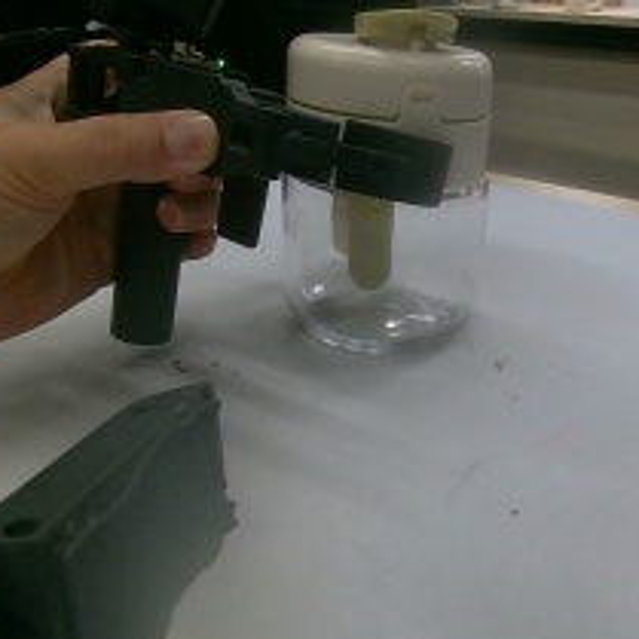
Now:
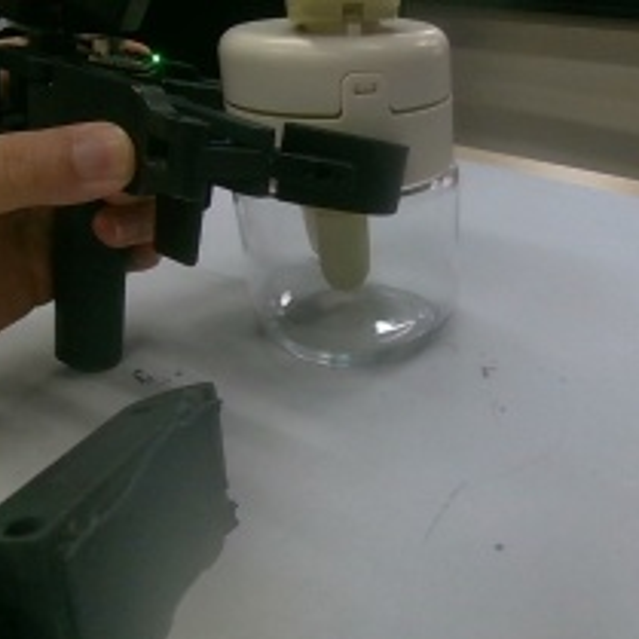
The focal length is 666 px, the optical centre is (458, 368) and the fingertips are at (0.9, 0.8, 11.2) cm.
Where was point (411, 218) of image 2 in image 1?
[441, 223]
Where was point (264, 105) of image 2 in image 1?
[329, 104]
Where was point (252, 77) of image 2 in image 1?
[320, 79]
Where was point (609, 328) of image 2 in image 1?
[616, 329]
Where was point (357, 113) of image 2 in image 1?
[412, 118]
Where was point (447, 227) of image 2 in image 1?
[473, 234]
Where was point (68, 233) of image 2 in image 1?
[132, 220]
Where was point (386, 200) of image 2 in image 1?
[432, 193]
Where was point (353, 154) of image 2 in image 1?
[408, 150]
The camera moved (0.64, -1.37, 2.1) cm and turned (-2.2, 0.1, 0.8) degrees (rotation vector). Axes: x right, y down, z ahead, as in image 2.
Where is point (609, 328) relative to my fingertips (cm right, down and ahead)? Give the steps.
Match in image 1: (616, 329)
Lens distortion: small
With the camera's turn undone = (616, 329) rotated by (2.2, -0.1, -0.8) degrees = (615, 301)
Parallax in y = 301 - 328 = -27 px
Pixels from centre = 301 - 368 = -67 px
Depth = (focal length * move down - pixels from centre * move ahead) / parallax = (666 * (-1.37) - (-67) * 2.1) / (-27) = (-912.42 - (-140.7)) / (-27) = -771.72 / (-27) = 28.6 cm
Right of the camera = (x - centre x) * depth / focal length = (609 - 458) * 28.6 / 666 = 6.5 cm
Down from the camera = (y - centre y) * depth / focal length = (328 - 368) * 28.6 / 666 = -1.7 cm
Offset = (right, down, depth) - fingertips = (6.5, -1.7, 28.6) - (0.9, 0.8, 11.2) = (5.6, -2.5, 17.4) cm
Would closing now pinch that exact spot? no
